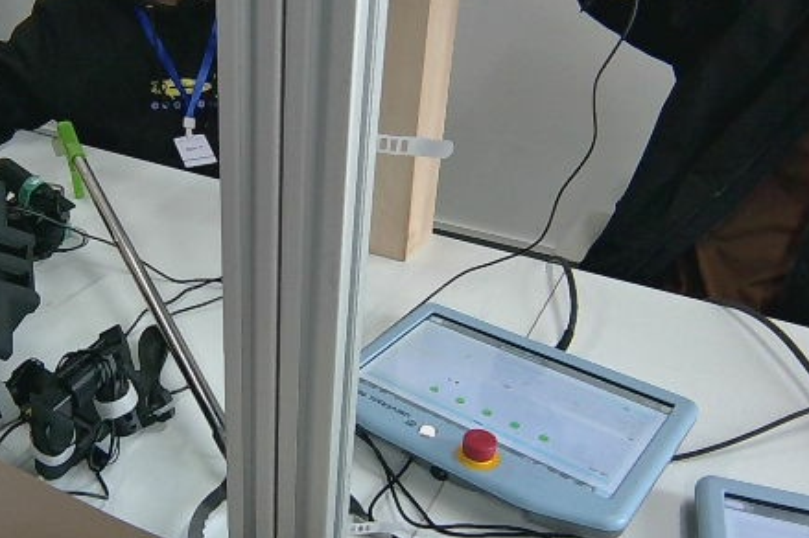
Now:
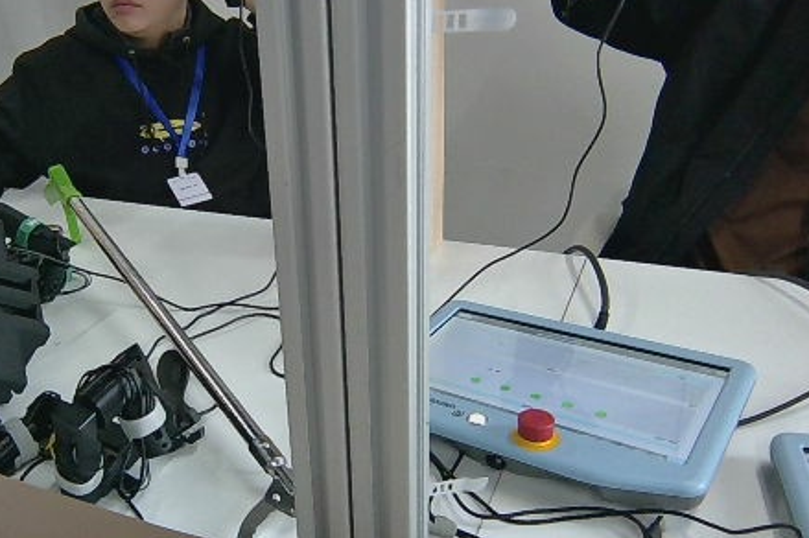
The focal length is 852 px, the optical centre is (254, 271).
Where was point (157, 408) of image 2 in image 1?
[130, 392]
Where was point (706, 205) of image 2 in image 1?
[697, 220]
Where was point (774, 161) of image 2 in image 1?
[769, 185]
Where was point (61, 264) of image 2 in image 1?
[60, 225]
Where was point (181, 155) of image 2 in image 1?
[189, 115]
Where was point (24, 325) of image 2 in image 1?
[16, 293]
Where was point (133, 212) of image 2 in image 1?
[137, 171]
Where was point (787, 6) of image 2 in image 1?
[805, 32]
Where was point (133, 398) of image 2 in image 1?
[107, 383]
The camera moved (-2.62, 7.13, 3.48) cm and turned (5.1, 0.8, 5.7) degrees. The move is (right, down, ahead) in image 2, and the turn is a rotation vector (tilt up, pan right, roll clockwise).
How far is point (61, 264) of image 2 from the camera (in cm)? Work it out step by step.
Match in image 1: (60, 225)
Lens distortion: small
With the camera's turn undone = (60, 225) rotated by (-5.1, -0.8, -5.7) degrees = (48, 321)
Disparity in y = 321 - 264 = 57 px
Pixels from centre = 321 - 271 = 50 px
Depth = (focal length × move down - pixels from centre × move ahead) / disparity = (852 × 7.13 - 50 × 3.48) / 57 = (6074.76 - 174) / 57 = 5900.76 / 57 = 103.5 cm
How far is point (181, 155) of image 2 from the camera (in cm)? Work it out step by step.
Match in image 1: (189, 115)
Lens distortion: small
With the camera's turn undone = (189, 115) rotated by (-5.1, -0.8, -5.7) degrees = (167, 200)
Disparity in y = 200 - 155 = 45 px
Pixels from centre = 200 - 271 = -71 px
Depth = (focal length × move down - pixels from centre × move ahead) / disparity = (852 × 7.13 - (-71) × 3.48) / 45 = (6074.76 - (-247.08)) / 45 = 6321.84 / 45 = 140.5 cm
